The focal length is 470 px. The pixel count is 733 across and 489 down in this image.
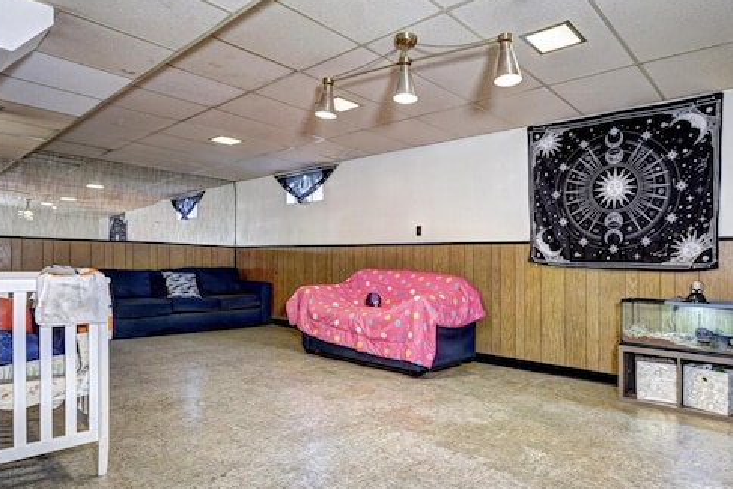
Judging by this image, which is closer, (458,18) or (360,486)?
(360,486)

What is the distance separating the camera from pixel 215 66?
3.31 m

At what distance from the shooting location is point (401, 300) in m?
4.88

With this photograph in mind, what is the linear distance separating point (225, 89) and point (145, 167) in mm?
3902

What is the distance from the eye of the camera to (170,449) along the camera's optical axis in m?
2.60

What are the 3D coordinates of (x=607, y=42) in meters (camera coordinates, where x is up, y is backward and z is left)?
(1.18, -2.67, -1.42)

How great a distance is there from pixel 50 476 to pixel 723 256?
437 cm

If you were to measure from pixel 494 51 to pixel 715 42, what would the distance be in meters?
1.26

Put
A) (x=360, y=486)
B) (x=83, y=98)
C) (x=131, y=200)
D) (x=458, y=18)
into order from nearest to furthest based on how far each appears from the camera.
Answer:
(x=360, y=486) → (x=458, y=18) → (x=83, y=98) → (x=131, y=200)

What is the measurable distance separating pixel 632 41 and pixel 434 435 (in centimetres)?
258

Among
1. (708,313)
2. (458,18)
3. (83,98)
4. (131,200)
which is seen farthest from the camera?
(131,200)

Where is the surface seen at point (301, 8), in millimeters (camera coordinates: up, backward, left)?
(1209, -2500, 321)

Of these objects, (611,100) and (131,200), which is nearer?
(611,100)

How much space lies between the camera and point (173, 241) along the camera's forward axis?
24.6 ft

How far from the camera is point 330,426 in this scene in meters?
2.87

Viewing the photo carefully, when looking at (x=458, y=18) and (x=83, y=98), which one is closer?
(x=458, y=18)

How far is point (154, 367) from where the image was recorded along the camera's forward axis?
451 centimetres

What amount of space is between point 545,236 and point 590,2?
7.51ft

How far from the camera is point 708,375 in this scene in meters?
2.92

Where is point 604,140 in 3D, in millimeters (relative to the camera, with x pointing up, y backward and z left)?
(875, -3812, -2014)

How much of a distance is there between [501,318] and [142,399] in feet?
10.4

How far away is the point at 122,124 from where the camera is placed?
480 cm

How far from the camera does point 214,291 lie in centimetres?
731
